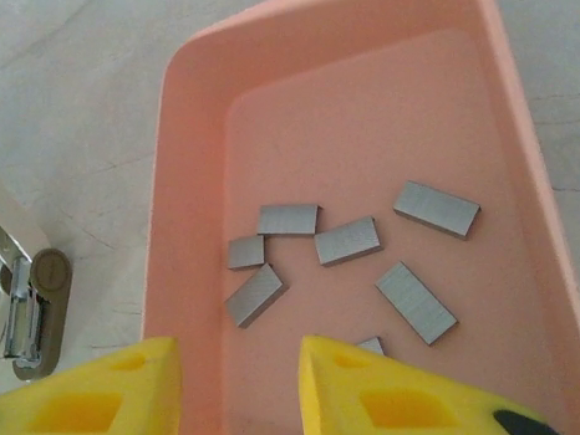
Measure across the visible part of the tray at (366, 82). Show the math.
True size ≈ 13.2 cm
Edge pixels: (146, 299), (553, 199)
Apparent size = √((553 - 146)² + (299 - 199)²) = 419 px
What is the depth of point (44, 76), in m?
0.357
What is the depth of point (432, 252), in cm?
17.2
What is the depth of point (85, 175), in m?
0.291
